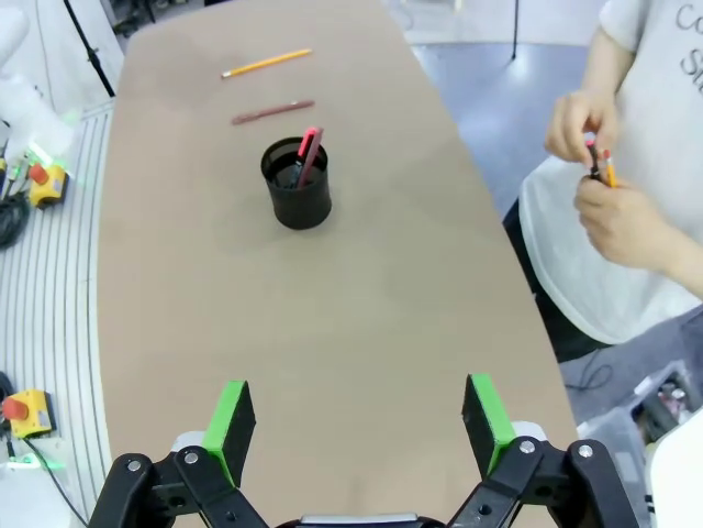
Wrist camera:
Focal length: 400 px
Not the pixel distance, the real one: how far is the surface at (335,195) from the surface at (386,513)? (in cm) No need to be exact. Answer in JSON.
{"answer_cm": 43}
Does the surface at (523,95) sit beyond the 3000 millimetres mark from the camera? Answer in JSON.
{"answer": false}
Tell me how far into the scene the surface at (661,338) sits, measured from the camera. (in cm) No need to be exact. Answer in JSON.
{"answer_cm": 141}
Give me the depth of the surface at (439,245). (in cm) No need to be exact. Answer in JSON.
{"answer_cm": 54}
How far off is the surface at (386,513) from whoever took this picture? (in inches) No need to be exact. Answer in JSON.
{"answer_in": 16}
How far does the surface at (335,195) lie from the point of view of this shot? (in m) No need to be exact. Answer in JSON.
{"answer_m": 0.57}
